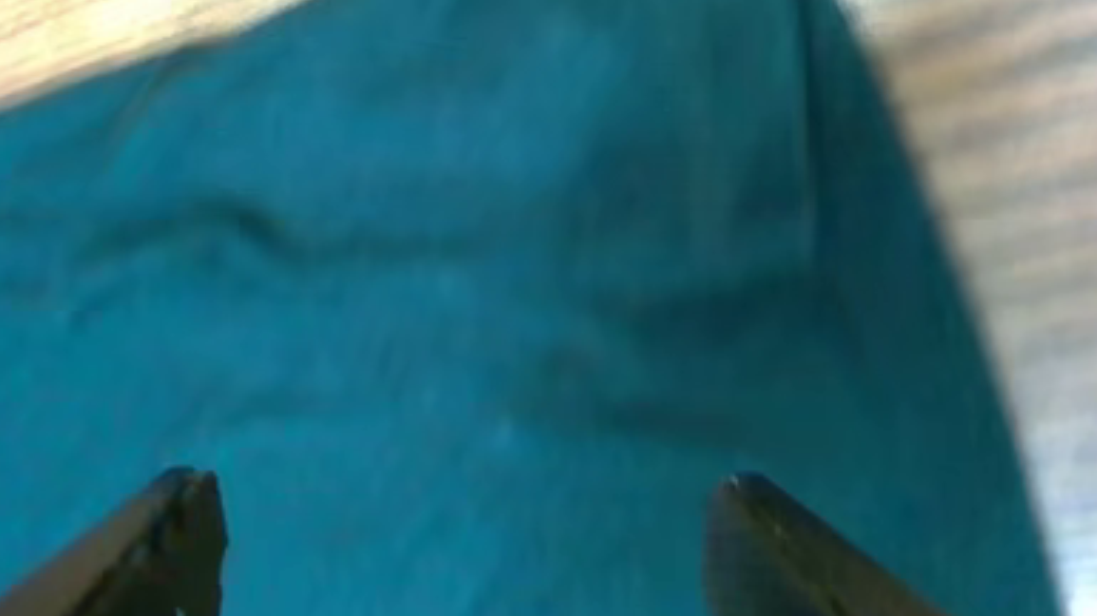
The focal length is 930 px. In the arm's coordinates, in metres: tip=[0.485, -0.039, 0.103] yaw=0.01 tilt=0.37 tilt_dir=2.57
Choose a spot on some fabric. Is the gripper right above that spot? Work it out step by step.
Fabric: at (463, 258)
Where the gripper would land: (618, 235)
Offset right in the image ≈ -0.035 m
Offset up in the image ≈ -0.009 m
Image right, in the arm's axes = (cos(yaw), sin(yaw)) = (cos(0.01), sin(0.01)) = (1.000, 0.010)
Image up, in the arm's axes = (-sin(yaw), cos(yaw)) = (-0.010, 1.000)
Move = offset right × image right + offset up × image up = -0.035 × (1.000, 0.010) + (-0.009) × (-0.010, 1.000) = (-0.035, -0.009) m
Target = tip + move = (0.485, -0.039) + (-0.035, -0.009) = (0.450, -0.048) m
Distance to move = √((-0.035)² + (-0.009)²) = 0.036 m
Lined up (within 0.02 m)? 0.036 ≥ 0.02, so no
